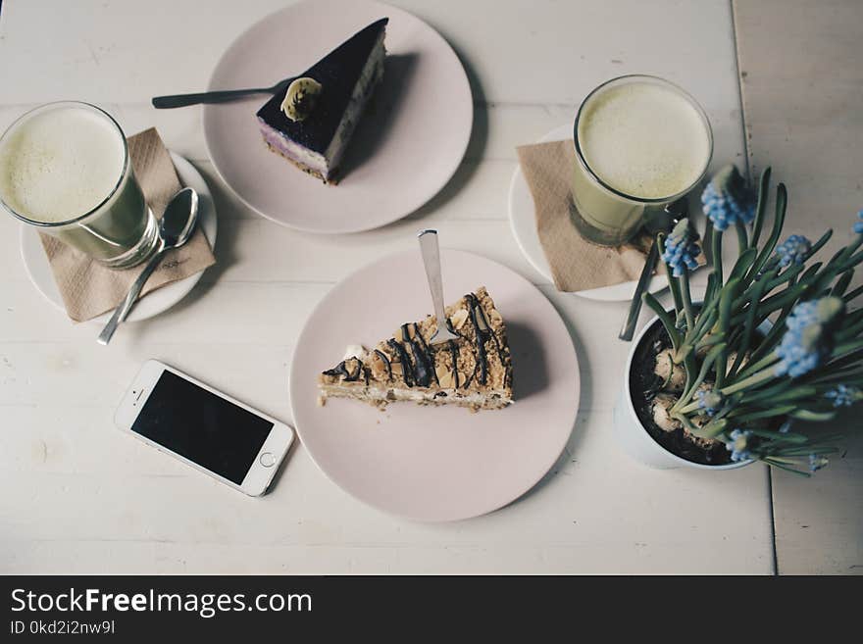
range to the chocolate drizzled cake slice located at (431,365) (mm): 743
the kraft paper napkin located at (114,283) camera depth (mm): 769
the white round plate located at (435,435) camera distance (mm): 757
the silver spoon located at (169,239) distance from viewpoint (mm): 776
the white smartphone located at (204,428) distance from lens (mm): 760
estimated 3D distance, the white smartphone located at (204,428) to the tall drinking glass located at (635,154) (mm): 362
